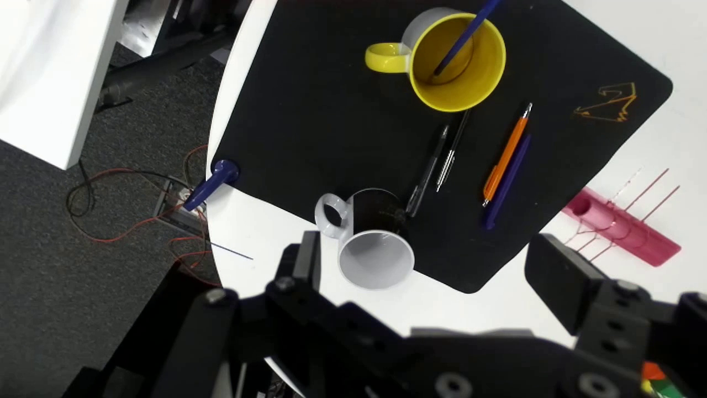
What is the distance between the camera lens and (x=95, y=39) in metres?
0.432

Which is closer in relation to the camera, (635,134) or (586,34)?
(586,34)

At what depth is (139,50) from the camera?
0.812 metres

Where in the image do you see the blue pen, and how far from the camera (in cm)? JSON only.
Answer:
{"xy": [508, 182], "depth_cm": 47.4}

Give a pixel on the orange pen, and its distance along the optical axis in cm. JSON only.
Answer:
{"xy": [506, 156], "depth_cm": 45.9}

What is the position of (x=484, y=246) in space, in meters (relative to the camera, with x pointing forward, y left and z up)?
(0.537, -0.194, -0.068)

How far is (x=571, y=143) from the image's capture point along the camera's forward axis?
458mm

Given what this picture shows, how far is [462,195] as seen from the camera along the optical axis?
1.629ft

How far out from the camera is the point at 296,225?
0.531 metres

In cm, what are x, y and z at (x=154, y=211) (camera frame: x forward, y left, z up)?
(141.2, 72.2, -4.8)

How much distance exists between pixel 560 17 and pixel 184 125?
3.729 feet

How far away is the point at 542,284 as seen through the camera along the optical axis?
0.148m

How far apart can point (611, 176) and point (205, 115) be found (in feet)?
3.640

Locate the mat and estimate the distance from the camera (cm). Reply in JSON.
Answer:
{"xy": [332, 127], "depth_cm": 45.7}

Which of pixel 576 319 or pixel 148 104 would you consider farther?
pixel 148 104

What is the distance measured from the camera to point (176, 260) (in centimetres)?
152.4

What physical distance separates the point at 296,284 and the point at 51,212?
1.713 m

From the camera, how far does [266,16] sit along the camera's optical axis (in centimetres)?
40.1

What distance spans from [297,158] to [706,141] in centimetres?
49.4

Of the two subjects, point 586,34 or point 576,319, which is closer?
point 576,319
